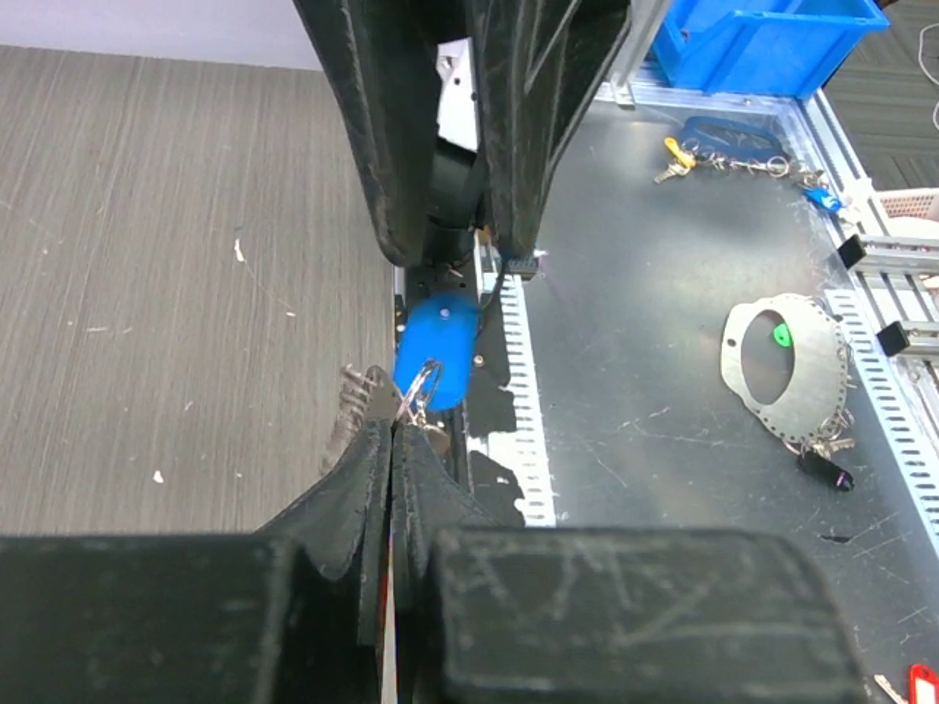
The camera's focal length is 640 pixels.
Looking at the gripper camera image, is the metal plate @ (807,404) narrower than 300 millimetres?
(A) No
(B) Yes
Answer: (B) Yes
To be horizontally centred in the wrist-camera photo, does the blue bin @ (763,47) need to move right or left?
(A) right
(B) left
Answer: (B) left
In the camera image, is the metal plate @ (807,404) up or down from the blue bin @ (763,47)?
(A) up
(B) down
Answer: (B) down
